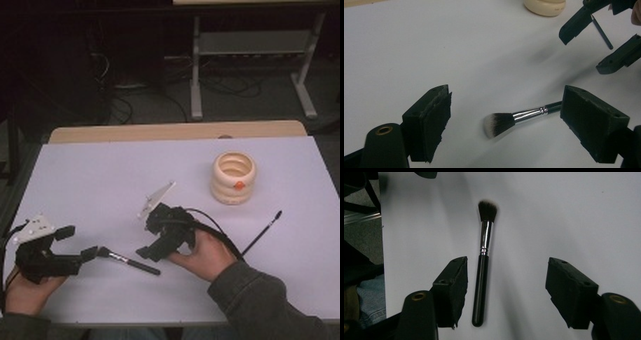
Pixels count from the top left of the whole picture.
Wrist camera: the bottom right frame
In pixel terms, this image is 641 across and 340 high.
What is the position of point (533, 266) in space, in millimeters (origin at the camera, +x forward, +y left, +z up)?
(179, -49, -13)

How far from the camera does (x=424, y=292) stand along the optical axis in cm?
6.8

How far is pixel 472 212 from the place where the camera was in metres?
0.216

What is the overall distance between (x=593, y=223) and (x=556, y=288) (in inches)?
6.01

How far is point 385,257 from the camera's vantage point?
0.200 metres

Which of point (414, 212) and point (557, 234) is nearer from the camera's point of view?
point (557, 234)

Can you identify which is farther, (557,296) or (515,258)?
(515,258)

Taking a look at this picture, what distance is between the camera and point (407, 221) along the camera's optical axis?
0.718ft

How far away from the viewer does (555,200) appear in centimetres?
21.3

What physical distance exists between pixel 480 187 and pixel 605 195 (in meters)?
0.178

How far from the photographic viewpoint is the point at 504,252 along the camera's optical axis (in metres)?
0.188

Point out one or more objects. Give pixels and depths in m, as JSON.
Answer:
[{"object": "brush", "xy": [483, 259], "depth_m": 0.183}]

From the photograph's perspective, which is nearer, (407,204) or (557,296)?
(557,296)

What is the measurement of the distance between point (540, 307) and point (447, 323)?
4.58 inches

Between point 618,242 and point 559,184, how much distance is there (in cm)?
11.3

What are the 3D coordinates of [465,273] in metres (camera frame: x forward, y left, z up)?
(0.094, 0.016, -0.011)

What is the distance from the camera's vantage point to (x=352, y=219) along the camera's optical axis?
3.491 ft

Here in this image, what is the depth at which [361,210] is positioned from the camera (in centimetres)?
103.2
